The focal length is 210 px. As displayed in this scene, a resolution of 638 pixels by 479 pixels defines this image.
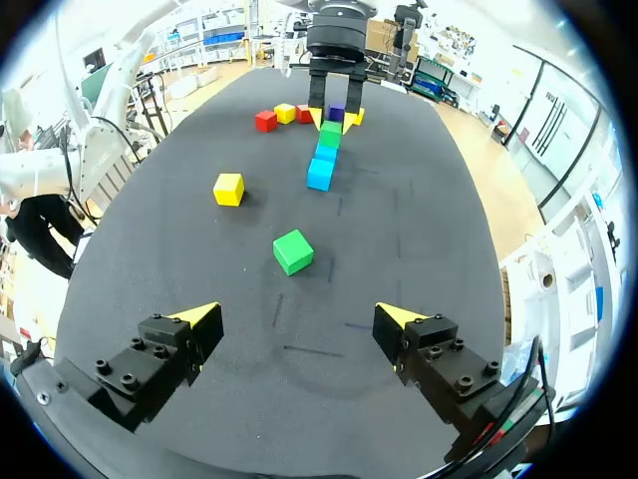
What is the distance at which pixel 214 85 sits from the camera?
2357mm

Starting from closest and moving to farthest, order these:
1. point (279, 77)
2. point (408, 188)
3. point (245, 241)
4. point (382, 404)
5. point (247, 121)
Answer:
point (382, 404) → point (245, 241) → point (408, 188) → point (247, 121) → point (279, 77)

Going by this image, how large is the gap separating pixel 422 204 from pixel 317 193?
167 mm

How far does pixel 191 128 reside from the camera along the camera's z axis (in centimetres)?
36.7

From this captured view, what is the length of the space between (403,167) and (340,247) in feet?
0.692

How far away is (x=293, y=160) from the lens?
1.043 ft

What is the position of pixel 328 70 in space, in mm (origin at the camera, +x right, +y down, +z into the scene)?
(32, -218, 220)

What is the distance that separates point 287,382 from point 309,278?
0.368 ft

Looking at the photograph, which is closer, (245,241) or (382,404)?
(382,404)

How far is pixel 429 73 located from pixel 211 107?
425.4 cm

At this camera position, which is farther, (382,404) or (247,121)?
(247,121)

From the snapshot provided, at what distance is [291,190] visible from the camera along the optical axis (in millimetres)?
284

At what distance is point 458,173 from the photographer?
353mm

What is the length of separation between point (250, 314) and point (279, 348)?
4.5cm

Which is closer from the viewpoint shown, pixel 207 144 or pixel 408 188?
pixel 408 188

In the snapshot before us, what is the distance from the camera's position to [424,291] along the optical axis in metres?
0.219

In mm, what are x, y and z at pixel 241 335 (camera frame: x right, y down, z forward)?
(-62, 102, 184)

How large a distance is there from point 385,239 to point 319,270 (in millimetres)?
95

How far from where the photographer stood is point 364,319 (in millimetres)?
201

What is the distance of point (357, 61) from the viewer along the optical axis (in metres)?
0.205

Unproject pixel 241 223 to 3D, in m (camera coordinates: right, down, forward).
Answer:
(-0.077, -0.011, 0.252)

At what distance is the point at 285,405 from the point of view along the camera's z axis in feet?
0.491

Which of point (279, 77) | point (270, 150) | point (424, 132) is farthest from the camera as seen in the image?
point (279, 77)
